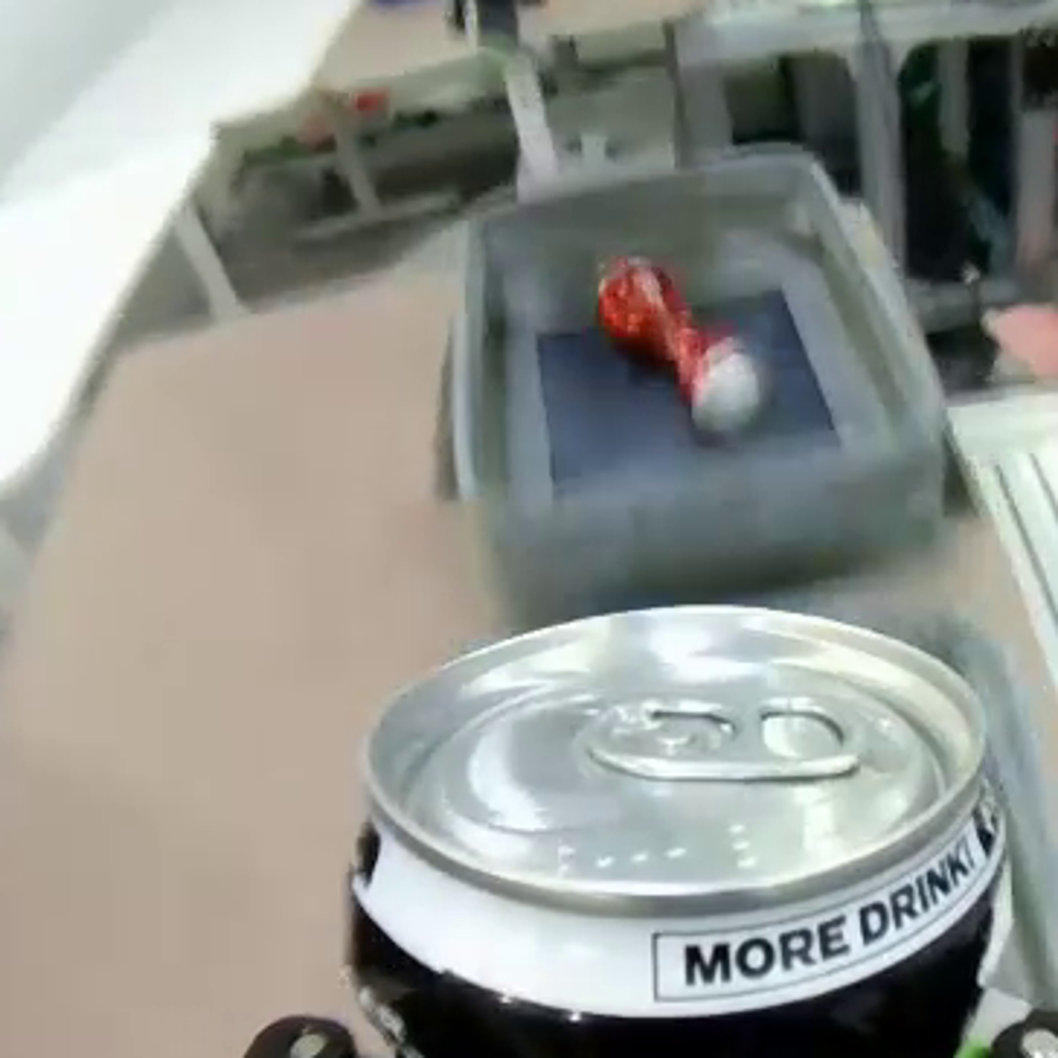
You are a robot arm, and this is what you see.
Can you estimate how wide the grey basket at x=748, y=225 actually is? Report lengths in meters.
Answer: 0.232
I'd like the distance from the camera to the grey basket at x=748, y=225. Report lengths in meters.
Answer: 0.650
